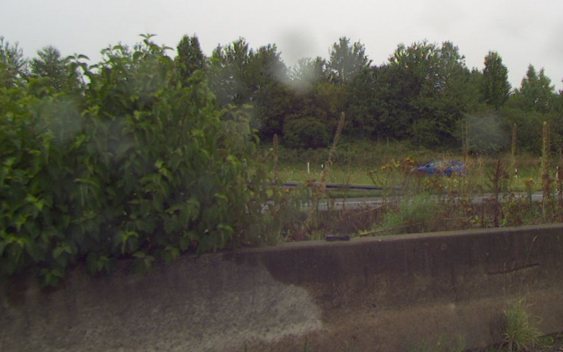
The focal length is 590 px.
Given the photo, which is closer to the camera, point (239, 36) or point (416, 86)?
point (416, 86)

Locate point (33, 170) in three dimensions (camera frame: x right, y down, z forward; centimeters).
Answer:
(-120, -3, 294)

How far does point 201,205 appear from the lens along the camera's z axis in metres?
3.46

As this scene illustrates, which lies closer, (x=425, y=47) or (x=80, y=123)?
(x=80, y=123)

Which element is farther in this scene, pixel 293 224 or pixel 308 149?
pixel 308 149

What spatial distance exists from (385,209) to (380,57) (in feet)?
187

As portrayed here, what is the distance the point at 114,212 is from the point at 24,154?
83cm

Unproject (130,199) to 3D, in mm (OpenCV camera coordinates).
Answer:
(-802, 115, 3224)

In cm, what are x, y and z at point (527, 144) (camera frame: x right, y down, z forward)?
(2305, -283, 5384)

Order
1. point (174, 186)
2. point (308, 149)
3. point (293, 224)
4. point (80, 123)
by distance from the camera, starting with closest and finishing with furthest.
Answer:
1. point (80, 123)
2. point (174, 186)
3. point (293, 224)
4. point (308, 149)

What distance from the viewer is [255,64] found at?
5928 cm

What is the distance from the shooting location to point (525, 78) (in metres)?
61.6

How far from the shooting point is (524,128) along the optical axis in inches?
2134

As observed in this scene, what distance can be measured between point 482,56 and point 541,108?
25.5 feet

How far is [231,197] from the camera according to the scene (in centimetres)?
333

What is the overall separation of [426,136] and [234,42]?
20583 millimetres

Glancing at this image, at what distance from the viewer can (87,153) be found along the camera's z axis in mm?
3143

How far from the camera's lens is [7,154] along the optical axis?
3.16m

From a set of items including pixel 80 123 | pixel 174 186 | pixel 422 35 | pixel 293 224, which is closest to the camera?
pixel 80 123

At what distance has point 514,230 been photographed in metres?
4.51

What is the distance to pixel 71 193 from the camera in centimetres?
285

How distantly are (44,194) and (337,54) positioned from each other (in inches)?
2513

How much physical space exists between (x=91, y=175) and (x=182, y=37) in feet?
203
